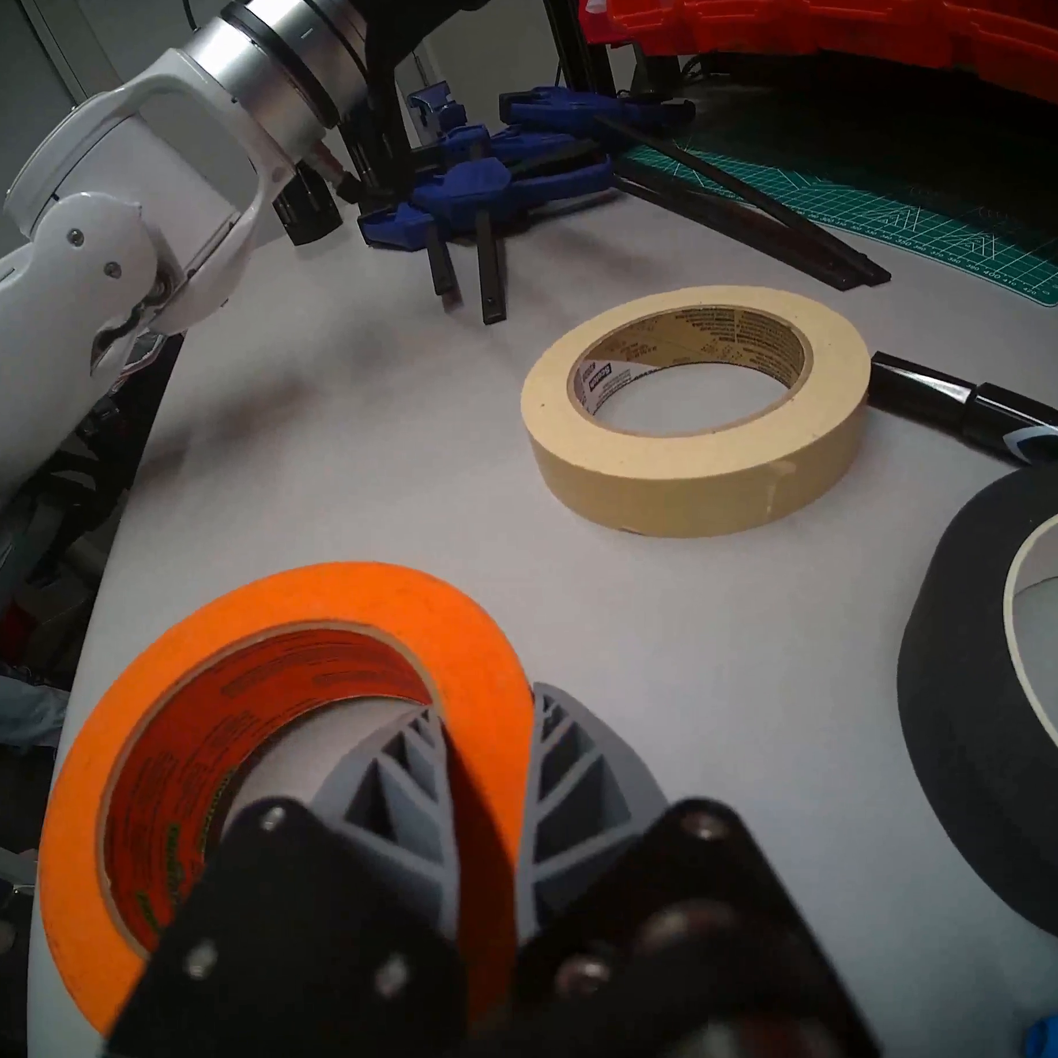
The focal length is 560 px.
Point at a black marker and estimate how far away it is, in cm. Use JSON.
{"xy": [1002, 420], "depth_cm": 13.9}
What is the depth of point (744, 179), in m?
0.345
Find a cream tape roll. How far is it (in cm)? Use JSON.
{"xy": [701, 484], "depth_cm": 15.2}
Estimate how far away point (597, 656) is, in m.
0.151
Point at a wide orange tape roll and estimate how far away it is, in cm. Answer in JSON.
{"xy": [276, 603], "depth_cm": 14.8}
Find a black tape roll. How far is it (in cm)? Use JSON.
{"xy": [1002, 786], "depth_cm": 7.9}
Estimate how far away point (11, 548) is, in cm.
127.1
